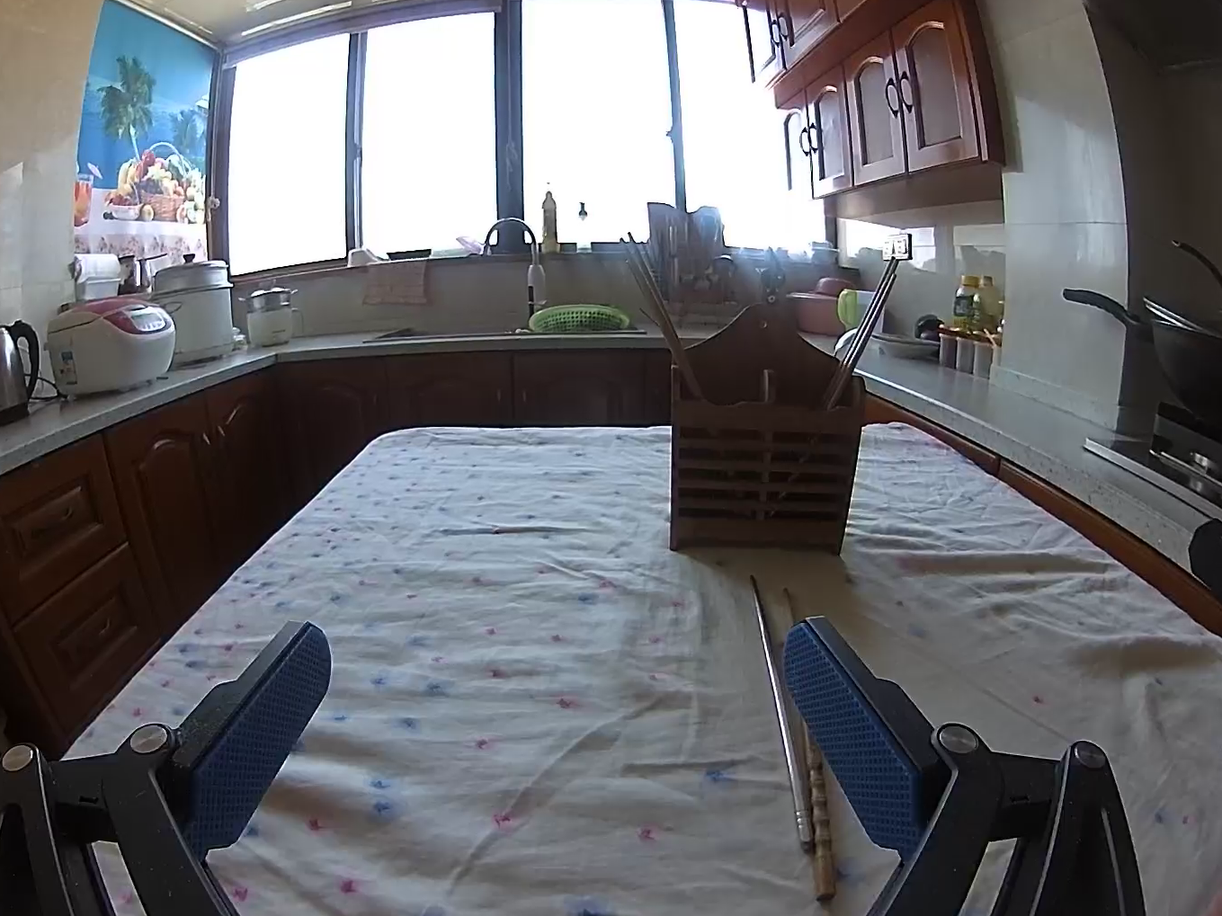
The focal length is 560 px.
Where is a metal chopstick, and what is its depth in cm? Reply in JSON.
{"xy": [780, 709], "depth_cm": 23.9}
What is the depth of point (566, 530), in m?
0.450
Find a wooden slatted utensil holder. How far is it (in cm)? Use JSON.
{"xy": [762, 458], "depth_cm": 38.3}
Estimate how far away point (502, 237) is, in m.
1.898
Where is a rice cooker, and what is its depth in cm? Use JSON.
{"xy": [111, 346], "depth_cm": 90.2}
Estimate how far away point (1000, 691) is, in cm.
21.5
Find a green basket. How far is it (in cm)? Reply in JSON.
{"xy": [578, 317], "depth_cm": 152.2}
